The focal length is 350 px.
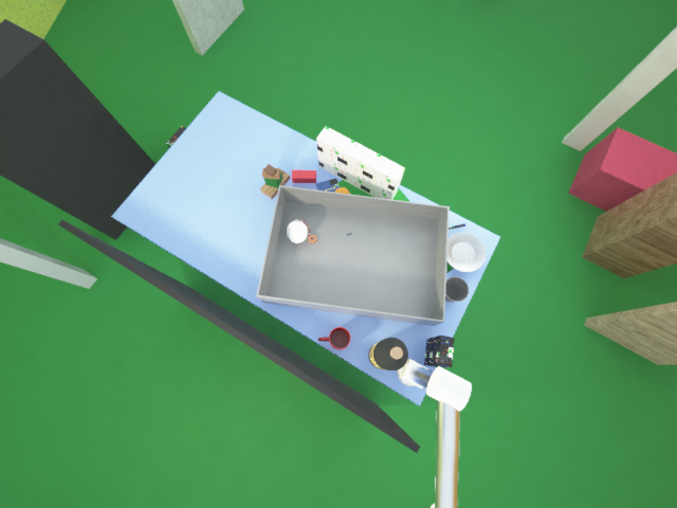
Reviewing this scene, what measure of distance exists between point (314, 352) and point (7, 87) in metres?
1.826

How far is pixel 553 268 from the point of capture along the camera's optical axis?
7.352 ft

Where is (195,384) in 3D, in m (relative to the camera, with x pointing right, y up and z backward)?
(-0.826, -0.753, -2.011)

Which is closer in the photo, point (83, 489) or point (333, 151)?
point (333, 151)

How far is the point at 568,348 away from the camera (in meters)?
2.091

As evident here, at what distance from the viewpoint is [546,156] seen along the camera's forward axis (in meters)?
2.490

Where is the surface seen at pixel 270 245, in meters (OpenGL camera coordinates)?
(-0.232, 0.031, -1.188)

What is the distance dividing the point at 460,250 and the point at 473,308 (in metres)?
1.015

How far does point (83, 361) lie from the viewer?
2043 mm

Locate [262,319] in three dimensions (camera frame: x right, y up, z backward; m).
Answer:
(-0.461, -0.397, -2.126)

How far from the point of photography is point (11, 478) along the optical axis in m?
1.861

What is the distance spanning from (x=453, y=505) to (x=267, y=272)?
0.815 meters

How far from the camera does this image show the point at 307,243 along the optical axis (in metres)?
1.291

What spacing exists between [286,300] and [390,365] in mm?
387

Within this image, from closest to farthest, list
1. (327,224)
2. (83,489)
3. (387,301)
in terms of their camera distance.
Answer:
1. (387,301)
2. (327,224)
3. (83,489)

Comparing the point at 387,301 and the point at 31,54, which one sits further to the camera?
the point at 31,54

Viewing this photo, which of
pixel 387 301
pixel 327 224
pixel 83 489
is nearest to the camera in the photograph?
pixel 387 301

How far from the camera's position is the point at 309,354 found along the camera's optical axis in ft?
6.784

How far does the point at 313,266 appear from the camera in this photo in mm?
1266

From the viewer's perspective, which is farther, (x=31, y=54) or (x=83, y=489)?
(x=83, y=489)

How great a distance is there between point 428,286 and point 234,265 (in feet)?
2.317

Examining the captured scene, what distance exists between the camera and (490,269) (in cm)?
223.5

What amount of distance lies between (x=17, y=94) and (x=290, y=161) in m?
1.119
